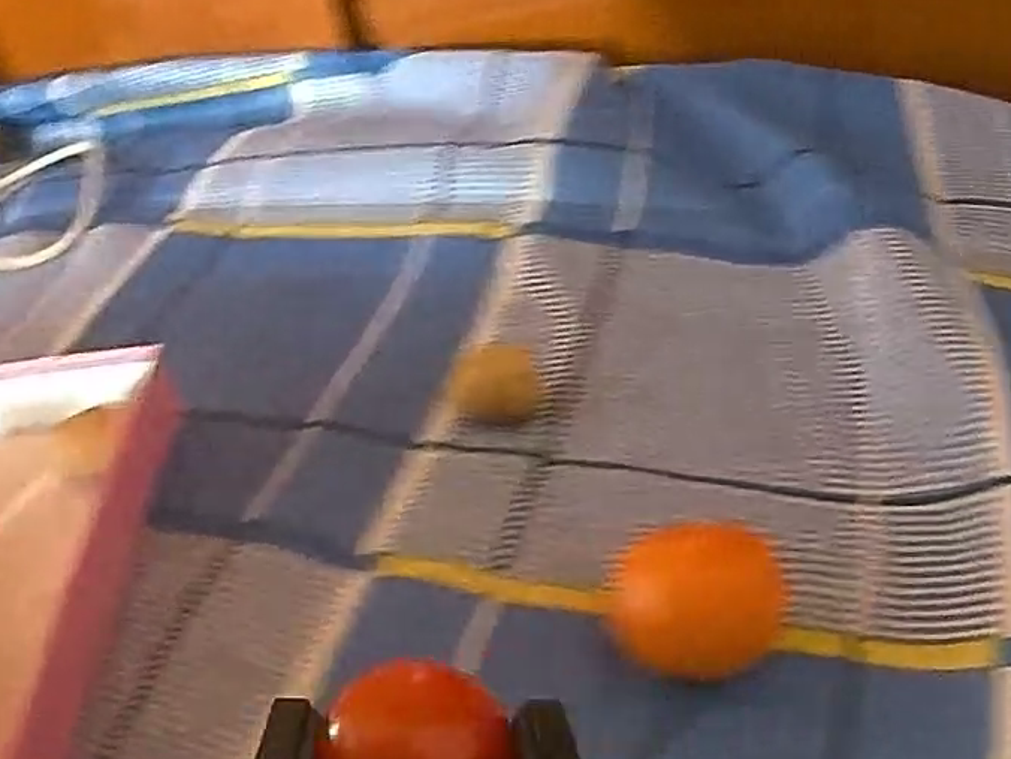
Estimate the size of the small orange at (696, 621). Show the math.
Actual size ≈ 3.4 cm
Opposite edges: (696, 523), (696, 678)
Size in the image = 678 - 523 = 155 px
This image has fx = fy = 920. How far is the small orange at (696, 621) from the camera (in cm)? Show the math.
Distance = focal length * actual size / size in the image = 920 * 3.4 / 155 = 20.2 cm
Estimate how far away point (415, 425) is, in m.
0.285
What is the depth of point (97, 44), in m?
0.512
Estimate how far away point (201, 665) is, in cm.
23.5
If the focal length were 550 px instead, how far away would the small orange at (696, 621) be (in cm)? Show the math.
Distance = focal length * actual size / size in the image = 550 * 3.4 / 155 = 12.1 cm
